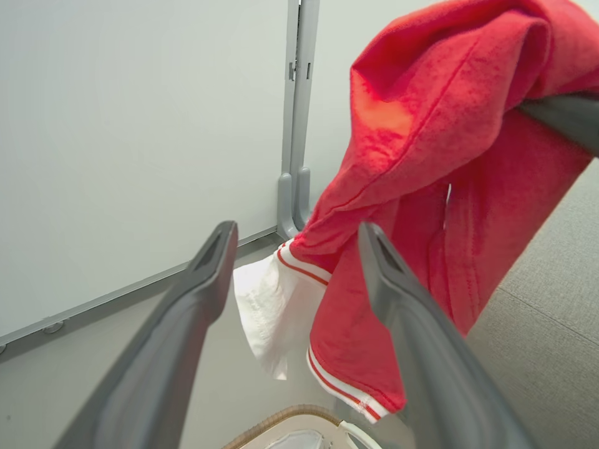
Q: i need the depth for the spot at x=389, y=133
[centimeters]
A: 14 centimeters or so.
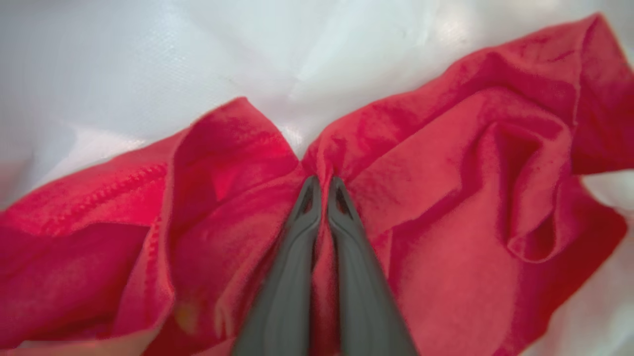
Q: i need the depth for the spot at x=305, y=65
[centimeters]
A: 10 centimeters or so.
